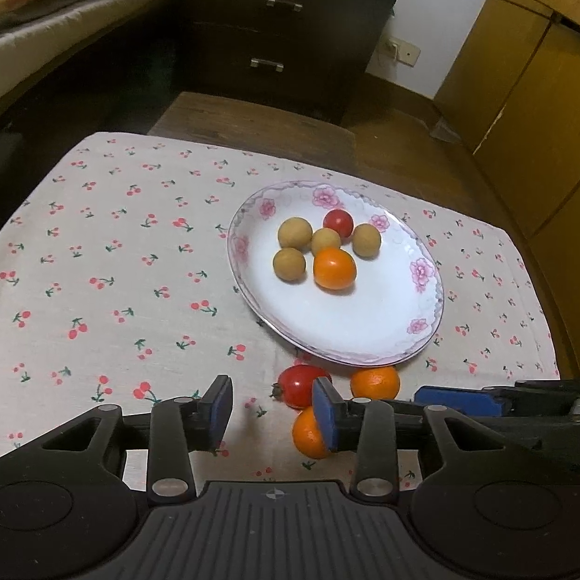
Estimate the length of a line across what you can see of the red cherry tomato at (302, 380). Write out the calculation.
True span ≈ 3.0 cm
Edges: (284, 402), (315, 366)
Span in the image = √((315 − 284)² + (402 − 366)²) = 48 px
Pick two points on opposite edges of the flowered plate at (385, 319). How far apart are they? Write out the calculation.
True span ≈ 18.0 cm
Edges: (238, 210), (431, 336)
Span in the image = √((431 − 238)² + (336 − 210)²) = 230 px
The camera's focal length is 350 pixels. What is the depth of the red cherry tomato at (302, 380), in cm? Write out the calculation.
Distance from the camera = focal length × true span / span in the image = 350 × 3.0 / 48 = 21.9 cm
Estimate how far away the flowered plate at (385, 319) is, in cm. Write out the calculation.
Distance from the camera = focal length × true span / span in the image = 350 × 18.0 / 230 = 27.4 cm
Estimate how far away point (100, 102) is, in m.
0.456
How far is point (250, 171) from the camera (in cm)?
35.6
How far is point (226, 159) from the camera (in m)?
0.356
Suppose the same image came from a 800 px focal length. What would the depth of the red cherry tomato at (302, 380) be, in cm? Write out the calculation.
Distance from the camera = focal length × true span / span in the image = 800 × 3.0 / 48 = 50.0 cm
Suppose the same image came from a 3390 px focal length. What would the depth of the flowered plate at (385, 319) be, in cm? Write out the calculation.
Distance from the camera = focal length × true span / span in the image = 3390 × 18.0 / 230 = 265.3 cm
